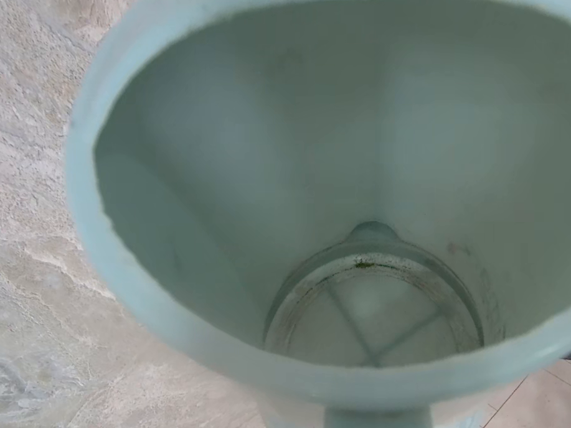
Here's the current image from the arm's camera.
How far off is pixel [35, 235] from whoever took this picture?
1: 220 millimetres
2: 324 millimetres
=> 2
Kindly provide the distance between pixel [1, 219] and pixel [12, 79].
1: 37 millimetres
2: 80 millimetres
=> 2
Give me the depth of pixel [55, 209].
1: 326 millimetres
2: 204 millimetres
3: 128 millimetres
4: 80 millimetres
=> 1
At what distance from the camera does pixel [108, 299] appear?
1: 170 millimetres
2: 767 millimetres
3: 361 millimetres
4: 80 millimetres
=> 3
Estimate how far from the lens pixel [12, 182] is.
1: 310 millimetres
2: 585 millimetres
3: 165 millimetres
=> 1
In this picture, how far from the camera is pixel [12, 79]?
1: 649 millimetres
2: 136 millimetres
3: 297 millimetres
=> 3
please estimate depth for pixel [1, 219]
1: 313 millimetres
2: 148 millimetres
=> 1
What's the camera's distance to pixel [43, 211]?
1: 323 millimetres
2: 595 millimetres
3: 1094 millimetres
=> 1
